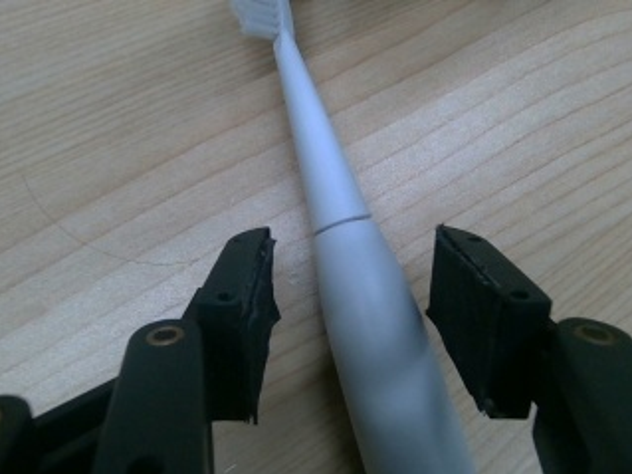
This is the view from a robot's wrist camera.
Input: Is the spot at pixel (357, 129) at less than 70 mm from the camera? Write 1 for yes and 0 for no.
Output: 0
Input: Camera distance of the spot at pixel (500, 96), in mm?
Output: 136 mm
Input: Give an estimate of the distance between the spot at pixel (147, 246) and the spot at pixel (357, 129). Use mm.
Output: 71 mm
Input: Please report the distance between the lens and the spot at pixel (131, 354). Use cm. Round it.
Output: 6 cm
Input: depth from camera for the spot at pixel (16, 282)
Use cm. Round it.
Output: 12 cm
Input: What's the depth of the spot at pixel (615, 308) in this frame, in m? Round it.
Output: 0.13 m
